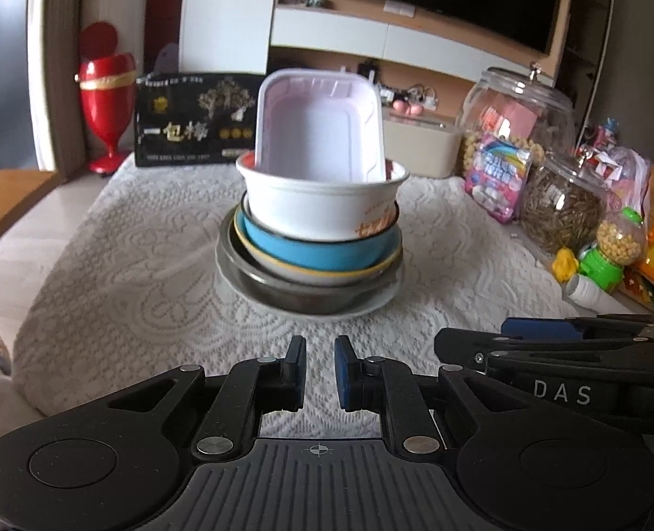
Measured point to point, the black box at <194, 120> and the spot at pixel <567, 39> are 2.47 m apart.
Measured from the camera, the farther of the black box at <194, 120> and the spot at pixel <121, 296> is the black box at <194, 120>.
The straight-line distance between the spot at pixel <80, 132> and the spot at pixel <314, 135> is 1.58 m.
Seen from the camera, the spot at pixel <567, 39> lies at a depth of 1.56 m.
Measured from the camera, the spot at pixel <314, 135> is 0.34 m away.
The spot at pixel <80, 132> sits 1.28 m from the camera.
